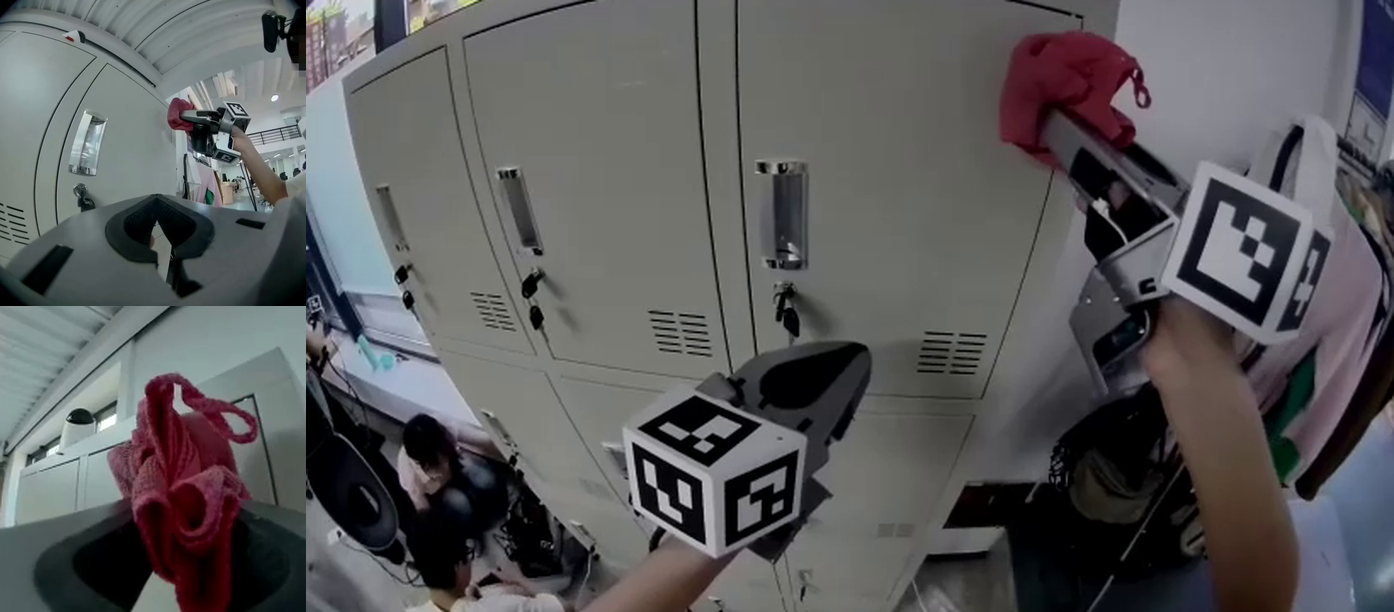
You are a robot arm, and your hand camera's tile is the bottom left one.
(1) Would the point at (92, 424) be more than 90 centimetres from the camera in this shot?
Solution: no
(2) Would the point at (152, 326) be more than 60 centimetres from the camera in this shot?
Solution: yes
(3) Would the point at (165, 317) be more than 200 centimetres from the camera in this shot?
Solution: no
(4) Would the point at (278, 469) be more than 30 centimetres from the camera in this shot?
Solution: no
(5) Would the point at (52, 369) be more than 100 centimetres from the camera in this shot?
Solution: yes
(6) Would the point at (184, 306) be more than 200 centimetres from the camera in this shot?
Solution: no
